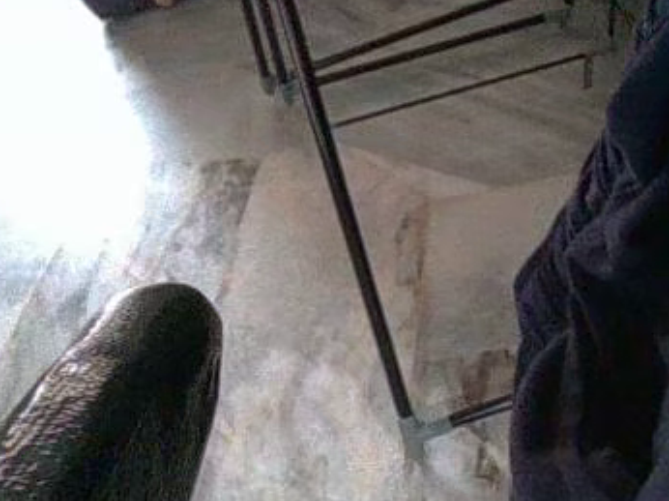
The point at [26, 349] is at a depth of 44 inches.
Of the point at [209, 240] and the point at [144, 306], the camera is farther from the point at [209, 240].
The segment joining the point at [267, 291] and the point at [314, 403] has a length of 8 inches.
By my estimate, the point at [447, 349] is 38 inches from the camera.
In camera coordinates, the point at [267, 291] has a depth of 43 inches.
Relative to the camera, the point at [314, 403] sits at a depth of 38 inches.
The depth of the point at [354, 382] is 38 inches.
